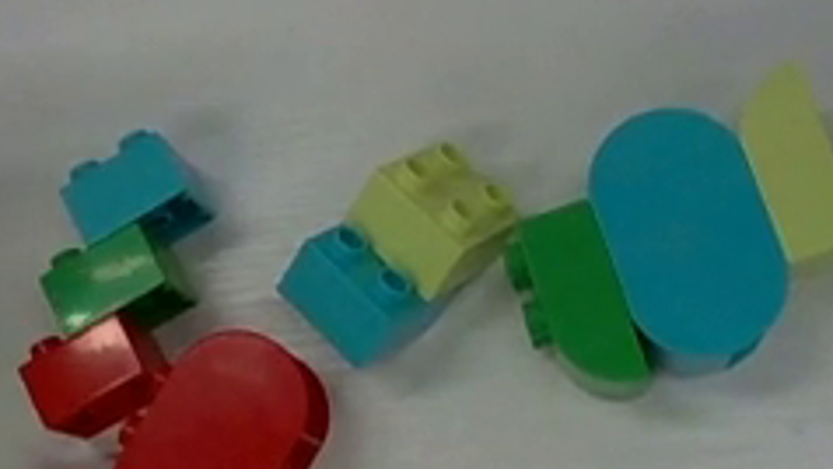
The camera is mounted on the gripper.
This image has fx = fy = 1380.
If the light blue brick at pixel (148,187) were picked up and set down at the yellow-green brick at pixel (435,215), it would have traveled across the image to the right.
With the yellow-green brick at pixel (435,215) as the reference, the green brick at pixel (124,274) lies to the left in the picture.
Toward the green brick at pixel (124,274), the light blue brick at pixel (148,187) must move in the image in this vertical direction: down.
